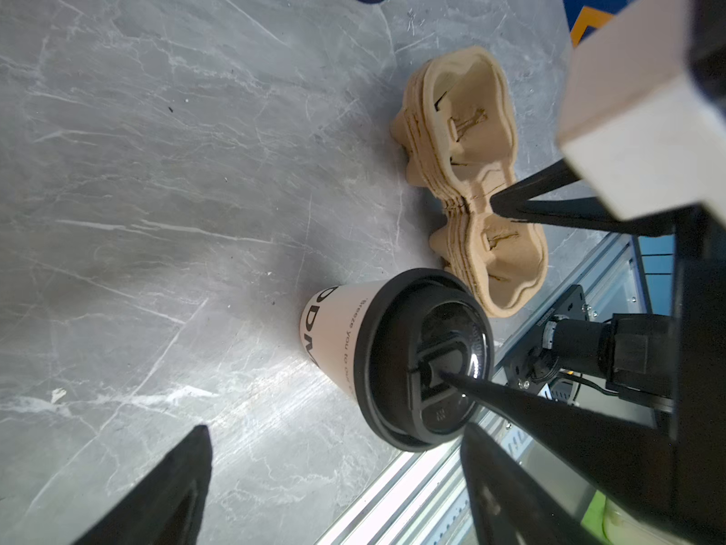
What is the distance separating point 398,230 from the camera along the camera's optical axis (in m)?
0.298

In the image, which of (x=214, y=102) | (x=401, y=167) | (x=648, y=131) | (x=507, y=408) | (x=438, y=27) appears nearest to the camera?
(x=648, y=131)

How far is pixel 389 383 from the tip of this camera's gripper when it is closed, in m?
0.051

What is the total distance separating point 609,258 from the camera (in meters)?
0.556

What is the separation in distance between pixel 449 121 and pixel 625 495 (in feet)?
0.917

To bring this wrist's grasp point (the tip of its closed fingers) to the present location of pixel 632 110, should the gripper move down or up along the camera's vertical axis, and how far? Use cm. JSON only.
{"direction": "up", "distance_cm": 7.5}

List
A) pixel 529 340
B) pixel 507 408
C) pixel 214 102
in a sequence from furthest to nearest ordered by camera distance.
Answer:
1. pixel 529 340
2. pixel 214 102
3. pixel 507 408

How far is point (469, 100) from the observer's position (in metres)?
0.287

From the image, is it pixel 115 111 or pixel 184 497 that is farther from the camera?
pixel 115 111

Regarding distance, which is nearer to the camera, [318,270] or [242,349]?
[242,349]

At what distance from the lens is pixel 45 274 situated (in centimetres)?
15.5

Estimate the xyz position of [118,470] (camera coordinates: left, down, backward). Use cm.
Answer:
(14.8, 11.2, -17.4)

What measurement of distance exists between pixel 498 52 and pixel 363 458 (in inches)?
18.00

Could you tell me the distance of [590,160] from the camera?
66 mm

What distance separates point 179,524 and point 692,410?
0.447 feet

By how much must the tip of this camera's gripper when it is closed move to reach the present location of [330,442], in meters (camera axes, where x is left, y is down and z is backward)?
(0.021, 0.083, -0.160)

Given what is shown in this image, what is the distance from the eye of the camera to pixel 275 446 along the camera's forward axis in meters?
0.230

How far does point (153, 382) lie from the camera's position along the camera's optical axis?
7.26 inches

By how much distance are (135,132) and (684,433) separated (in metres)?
0.272

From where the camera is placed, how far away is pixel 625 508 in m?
0.088

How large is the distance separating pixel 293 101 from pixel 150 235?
0.142 m

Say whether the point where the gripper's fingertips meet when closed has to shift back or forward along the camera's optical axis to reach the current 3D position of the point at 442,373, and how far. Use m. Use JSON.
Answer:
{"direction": "forward", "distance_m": 0.055}

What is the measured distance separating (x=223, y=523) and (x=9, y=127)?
261 mm

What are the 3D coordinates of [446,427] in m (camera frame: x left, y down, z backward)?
(-0.040, 0.071, -0.155)

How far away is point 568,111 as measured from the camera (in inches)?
2.61

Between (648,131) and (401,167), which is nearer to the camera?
(648,131)

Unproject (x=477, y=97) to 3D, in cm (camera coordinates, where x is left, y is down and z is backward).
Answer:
(-10.2, -14.8, -28.3)
